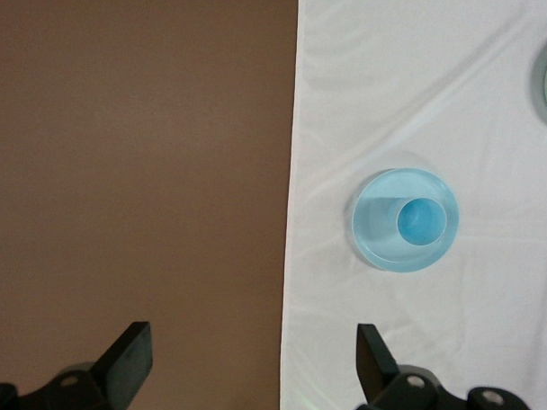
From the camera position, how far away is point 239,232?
62.3 centimetres

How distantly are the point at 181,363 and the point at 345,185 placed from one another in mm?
456

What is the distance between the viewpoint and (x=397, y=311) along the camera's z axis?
63.4cm

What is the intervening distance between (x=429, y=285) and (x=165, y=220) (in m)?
0.490

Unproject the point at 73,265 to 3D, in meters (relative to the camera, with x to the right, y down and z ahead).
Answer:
(-0.369, 0.112, 0.639)

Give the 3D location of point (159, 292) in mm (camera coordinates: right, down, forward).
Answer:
(-210, 162, 641)

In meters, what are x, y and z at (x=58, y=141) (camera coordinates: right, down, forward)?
(-0.376, -0.111, 0.611)

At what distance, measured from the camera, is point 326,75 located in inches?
23.02

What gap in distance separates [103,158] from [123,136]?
0.055m

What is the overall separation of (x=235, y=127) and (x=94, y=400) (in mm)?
541

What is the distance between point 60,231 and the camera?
631 millimetres

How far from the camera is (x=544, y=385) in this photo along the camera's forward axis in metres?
0.643

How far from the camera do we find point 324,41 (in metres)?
0.578

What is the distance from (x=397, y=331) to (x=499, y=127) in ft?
1.317

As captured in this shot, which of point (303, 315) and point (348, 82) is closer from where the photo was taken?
point (348, 82)

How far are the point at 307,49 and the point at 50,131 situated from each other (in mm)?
465

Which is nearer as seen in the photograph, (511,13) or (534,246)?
(511,13)

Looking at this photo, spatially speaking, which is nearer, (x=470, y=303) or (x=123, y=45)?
(x=123, y=45)

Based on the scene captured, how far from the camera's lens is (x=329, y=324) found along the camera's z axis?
64.0cm

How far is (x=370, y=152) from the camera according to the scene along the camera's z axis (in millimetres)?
599

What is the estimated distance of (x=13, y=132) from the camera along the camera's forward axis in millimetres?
610
